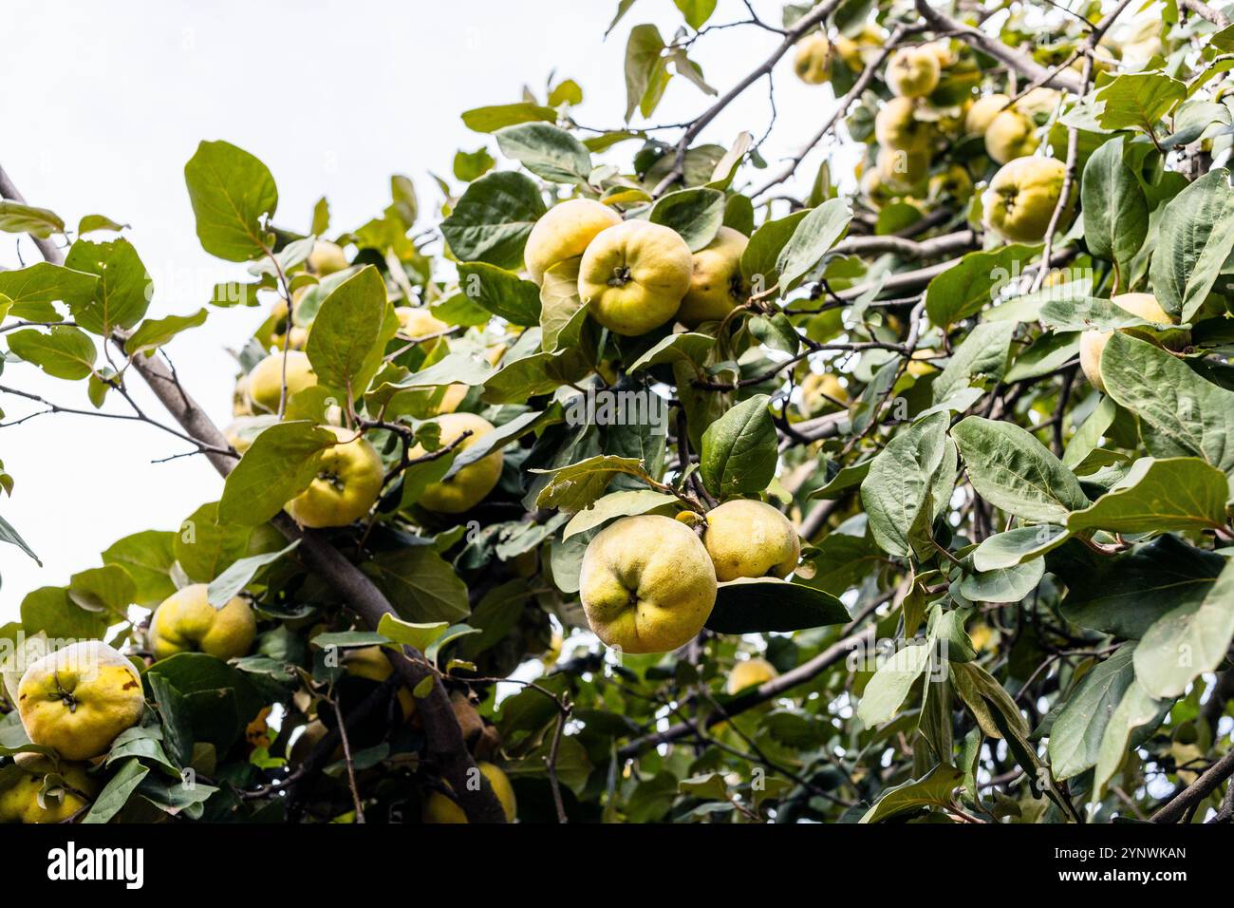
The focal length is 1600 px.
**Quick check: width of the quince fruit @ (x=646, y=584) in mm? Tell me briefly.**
Maybe 78 mm.

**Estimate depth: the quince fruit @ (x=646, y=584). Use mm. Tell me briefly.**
Maybe 913 mm.

